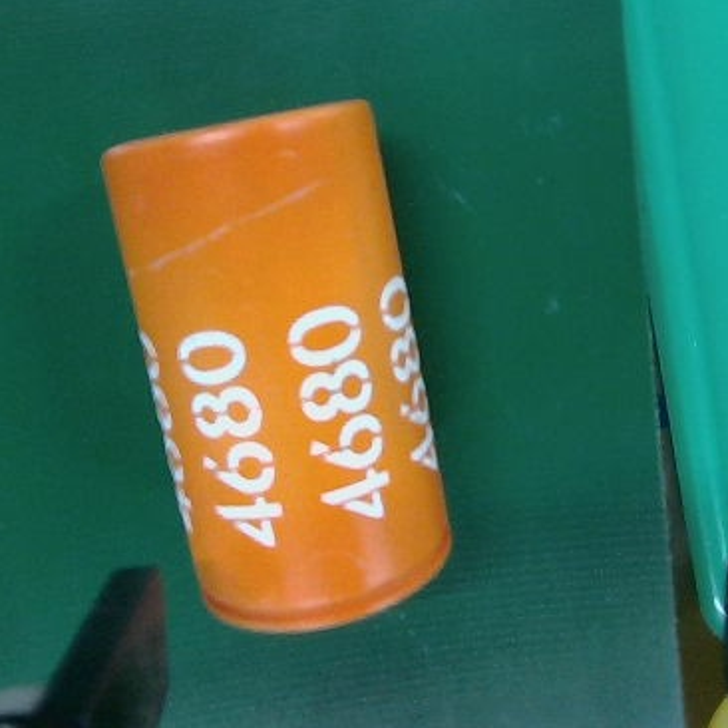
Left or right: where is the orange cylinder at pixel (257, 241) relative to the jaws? Left
